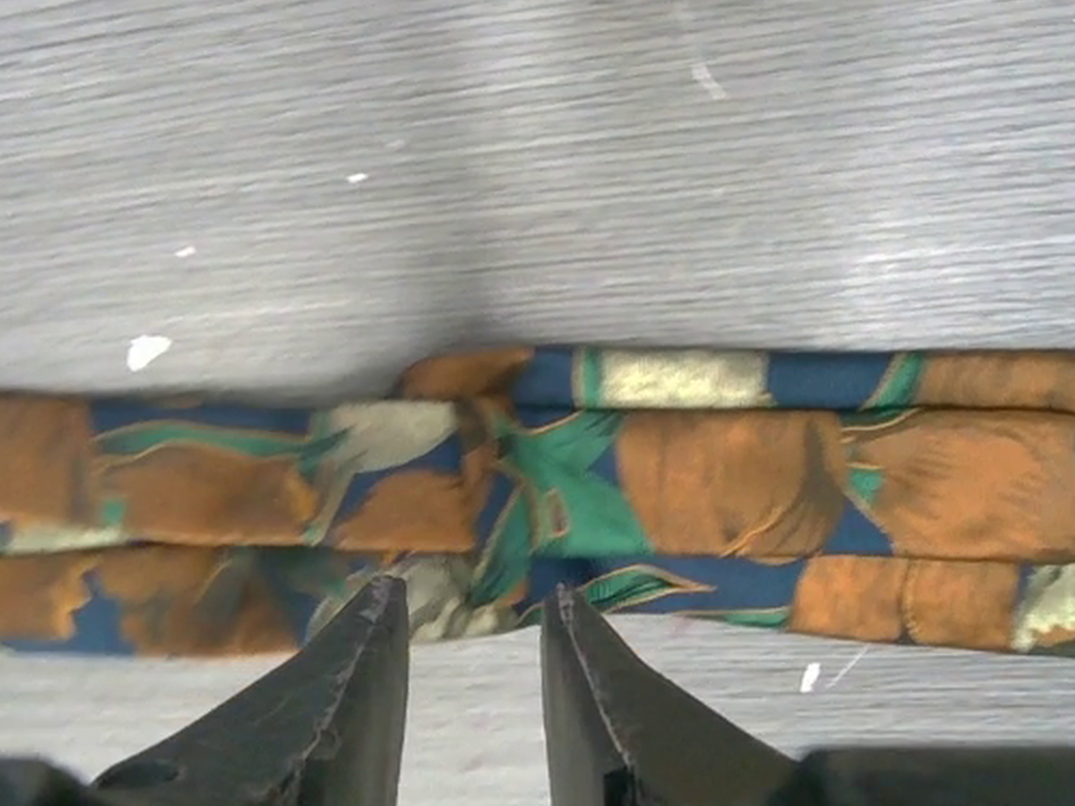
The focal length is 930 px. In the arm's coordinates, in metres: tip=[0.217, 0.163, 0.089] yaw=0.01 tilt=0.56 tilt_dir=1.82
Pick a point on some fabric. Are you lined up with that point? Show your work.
Fabric: at (979, 499)
Going straight down, the gripper lands at: (520, 465)
Gap right in the image: about 0.101 m
Gap up in the image: about -0.003 m
Image right, in the arm's axes = (cos(yaw), sin(yaw)) = (cos(0.01), sin(0.01)) = (1.000, 0.010)
Image up, in the arm's axes = (-sin(yaw), cos(yaw)) = (-0.010, 1.000)
Move = gap right * image right + gap up * image up = 0.101 * (1.000, 0.010) + (-0.003) * (-0.010, 1.000) = (0.101, -0.002) m
Target = tip + move = (0.217, 0.163) + (0.101, -0.002) = (0.318, 0.161) m
Length of the move = sqrt(0.101^2 + (-0.002)^2) = 0.101 m
Lined up (within 0.02 m)? 0.101 >= 0.02, so no
